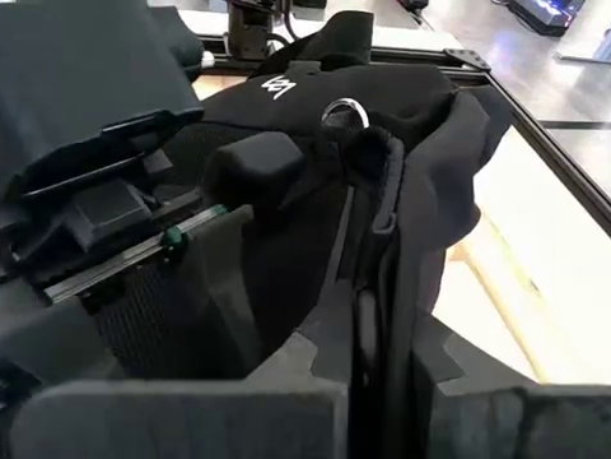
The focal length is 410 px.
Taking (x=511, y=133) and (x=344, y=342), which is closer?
(x=344, y=342)

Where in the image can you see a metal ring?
(344,115)

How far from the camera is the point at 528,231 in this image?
43.5 cm

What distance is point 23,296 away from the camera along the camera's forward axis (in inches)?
4.88

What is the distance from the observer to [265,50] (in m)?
0.543

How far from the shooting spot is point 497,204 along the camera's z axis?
454mm

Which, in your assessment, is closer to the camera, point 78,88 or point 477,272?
point 78,88

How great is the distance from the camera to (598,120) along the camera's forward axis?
7.896 ft

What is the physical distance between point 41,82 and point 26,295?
0.211ft

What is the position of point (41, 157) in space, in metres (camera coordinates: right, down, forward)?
(-0.058, -0.016, 0.093)

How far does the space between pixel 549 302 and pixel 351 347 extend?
0.378m

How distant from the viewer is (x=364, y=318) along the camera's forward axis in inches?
3.27

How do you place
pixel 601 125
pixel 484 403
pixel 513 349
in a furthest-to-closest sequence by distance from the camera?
pixel 601 125
pixel 513 349
pixel 484 403

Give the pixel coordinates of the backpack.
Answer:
(430, 140)

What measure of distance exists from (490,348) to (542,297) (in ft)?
0.298

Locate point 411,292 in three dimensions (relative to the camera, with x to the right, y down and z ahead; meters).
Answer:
(0.021, 0.013, 0.082)

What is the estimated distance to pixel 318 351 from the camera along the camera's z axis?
67 millimetres

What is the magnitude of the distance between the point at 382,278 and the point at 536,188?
1.597 feet

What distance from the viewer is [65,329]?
0.406ft
